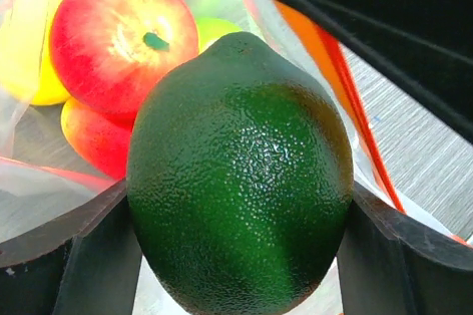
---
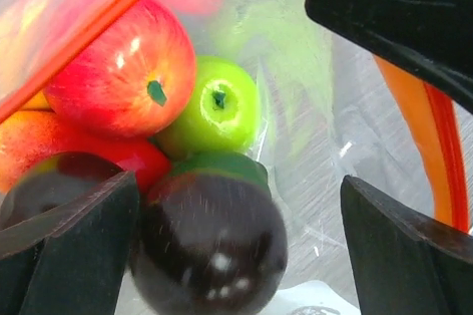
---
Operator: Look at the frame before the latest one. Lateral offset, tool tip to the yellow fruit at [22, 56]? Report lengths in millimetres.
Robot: 147 millimeters left.
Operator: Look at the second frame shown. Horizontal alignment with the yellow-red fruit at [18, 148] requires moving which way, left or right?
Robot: Left.
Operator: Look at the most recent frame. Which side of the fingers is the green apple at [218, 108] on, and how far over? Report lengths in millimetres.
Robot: 13 millimeters left.
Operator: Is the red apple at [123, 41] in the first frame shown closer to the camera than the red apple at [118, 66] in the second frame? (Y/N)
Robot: N.
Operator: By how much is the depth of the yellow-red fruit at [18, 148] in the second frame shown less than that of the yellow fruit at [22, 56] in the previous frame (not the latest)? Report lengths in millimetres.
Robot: 71 millimeters.
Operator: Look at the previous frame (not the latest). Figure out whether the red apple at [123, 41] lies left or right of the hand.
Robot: Left.
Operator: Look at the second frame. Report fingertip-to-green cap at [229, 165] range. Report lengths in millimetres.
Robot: About 33 millimeters.
